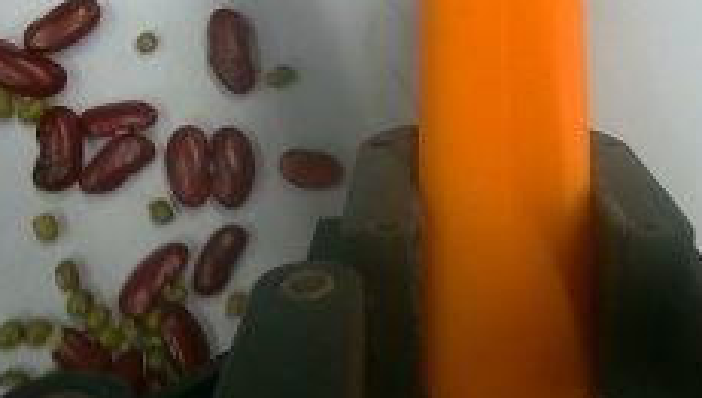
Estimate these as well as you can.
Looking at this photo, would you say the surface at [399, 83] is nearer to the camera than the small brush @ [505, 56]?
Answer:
No
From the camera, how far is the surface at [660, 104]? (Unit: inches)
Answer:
Roughly 7.0 inches
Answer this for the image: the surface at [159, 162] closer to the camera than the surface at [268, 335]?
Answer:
No
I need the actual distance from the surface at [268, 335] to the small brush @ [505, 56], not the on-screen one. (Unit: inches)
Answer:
Roughly 1.5 inches
